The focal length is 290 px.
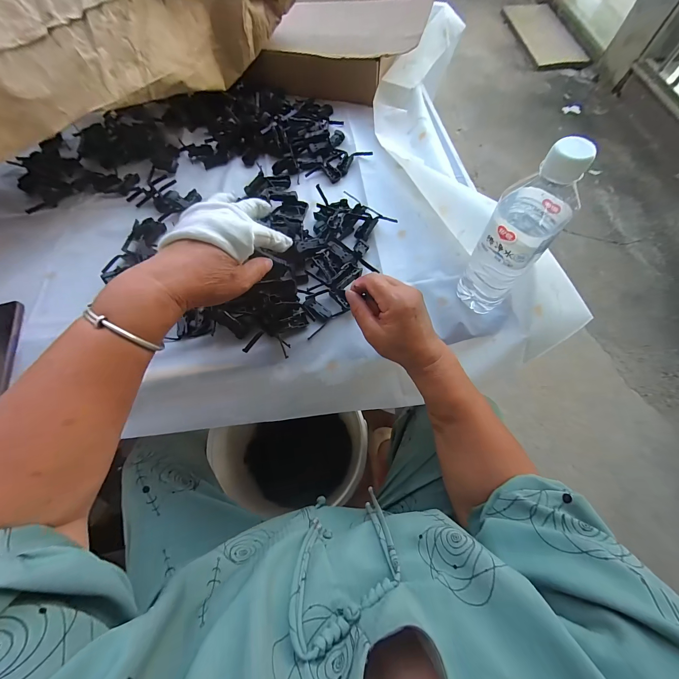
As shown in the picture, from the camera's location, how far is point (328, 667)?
0.172 meters

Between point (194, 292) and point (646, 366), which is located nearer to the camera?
point (194, 292)

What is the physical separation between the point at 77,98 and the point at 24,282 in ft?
0.964

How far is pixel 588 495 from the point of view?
0.755 metres

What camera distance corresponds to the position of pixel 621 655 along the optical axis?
6.17 inches

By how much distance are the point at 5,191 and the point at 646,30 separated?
8.122 ft

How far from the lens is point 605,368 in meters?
0.919

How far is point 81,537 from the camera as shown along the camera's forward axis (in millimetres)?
228

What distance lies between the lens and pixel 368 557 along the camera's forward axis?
24.2 centimetres

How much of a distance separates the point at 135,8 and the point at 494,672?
0.834m

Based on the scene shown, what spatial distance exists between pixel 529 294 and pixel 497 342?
0.232 ft

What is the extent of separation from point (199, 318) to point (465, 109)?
1.698 metres

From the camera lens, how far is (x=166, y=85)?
50.1 centimetres

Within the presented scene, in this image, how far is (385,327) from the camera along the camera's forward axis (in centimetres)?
29.9

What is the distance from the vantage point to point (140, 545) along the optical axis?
392 millimetres

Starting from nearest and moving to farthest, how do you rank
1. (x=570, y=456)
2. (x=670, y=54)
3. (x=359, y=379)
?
(x=359, y=379), (x=570, y=456), (x=670, y=54)

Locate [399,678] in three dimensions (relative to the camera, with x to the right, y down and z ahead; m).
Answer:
(0.035, 0.198, 0.172)

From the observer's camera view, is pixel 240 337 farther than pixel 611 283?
No

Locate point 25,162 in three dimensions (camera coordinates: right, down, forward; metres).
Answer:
(-0.633, -0.357, 0.593)

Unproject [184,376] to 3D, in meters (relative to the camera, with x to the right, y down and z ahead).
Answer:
(-0.209, 0.051, 0.398)

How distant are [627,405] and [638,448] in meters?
0.121

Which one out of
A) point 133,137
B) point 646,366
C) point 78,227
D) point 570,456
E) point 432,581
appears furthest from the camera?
point 646,366

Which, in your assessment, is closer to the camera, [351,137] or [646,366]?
[351,137]
